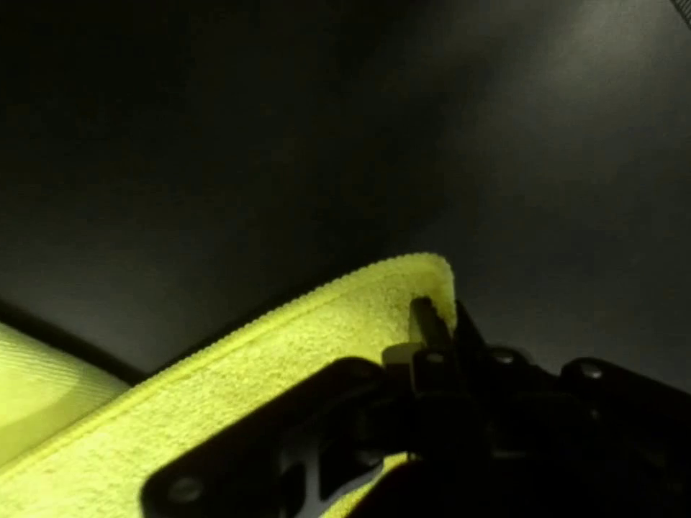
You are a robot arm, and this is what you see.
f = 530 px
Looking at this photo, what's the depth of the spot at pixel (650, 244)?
~23 cm
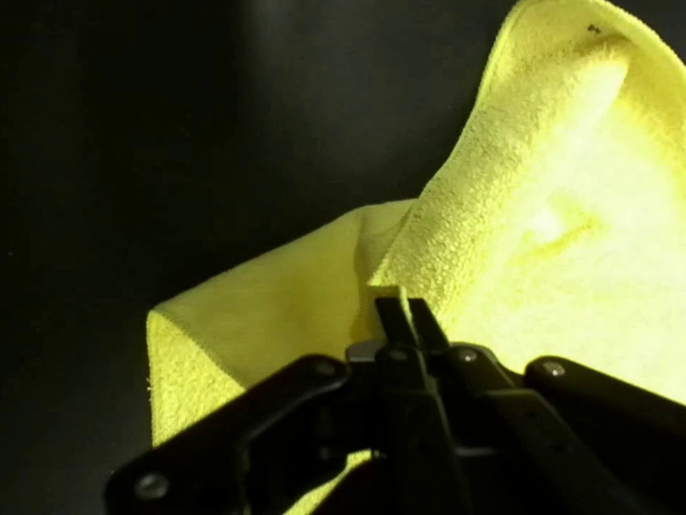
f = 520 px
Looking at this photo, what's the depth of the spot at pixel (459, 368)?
~13 cm
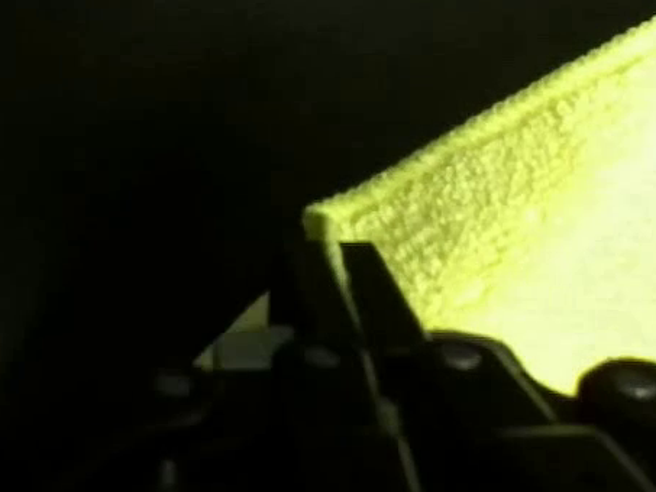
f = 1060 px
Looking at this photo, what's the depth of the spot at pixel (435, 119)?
~28 cm
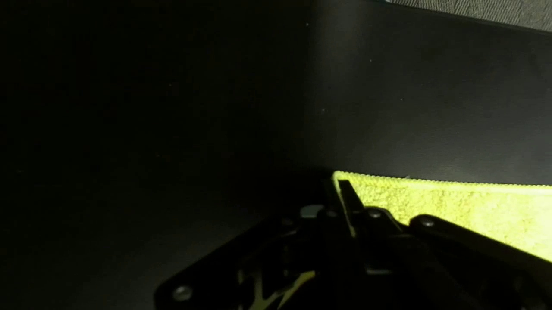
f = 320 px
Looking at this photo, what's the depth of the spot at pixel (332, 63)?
~18 cm
